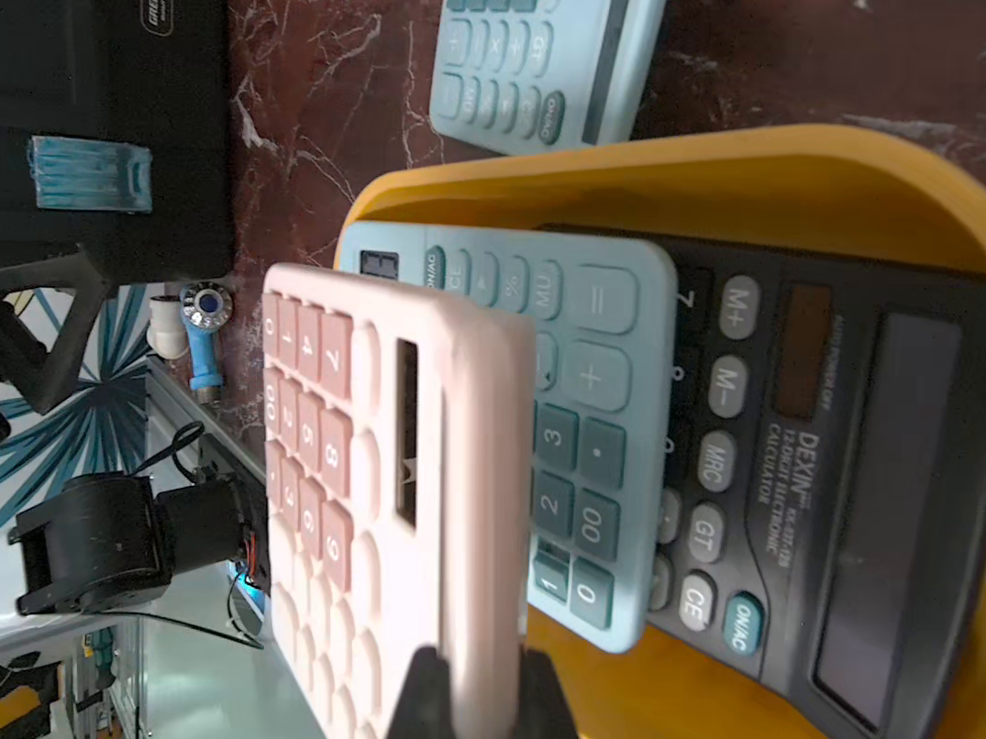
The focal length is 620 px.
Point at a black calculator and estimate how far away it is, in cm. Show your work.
Location: (839, 364)
Endpoints: (780, 693), (831, 257)
Span in pixels = √((831 - 780)² + (693 - 257)²) = 439 px
True span ≈ 11.4 cm
Distance from the camera = focal length × true span / span in pixels = 620 × 11.4 / 439 = 16.1 cm
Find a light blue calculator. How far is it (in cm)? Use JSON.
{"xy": [594, 287], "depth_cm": 18.3}
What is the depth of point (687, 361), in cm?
18.4
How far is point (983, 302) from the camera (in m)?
0.13
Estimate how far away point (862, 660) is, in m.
0.16
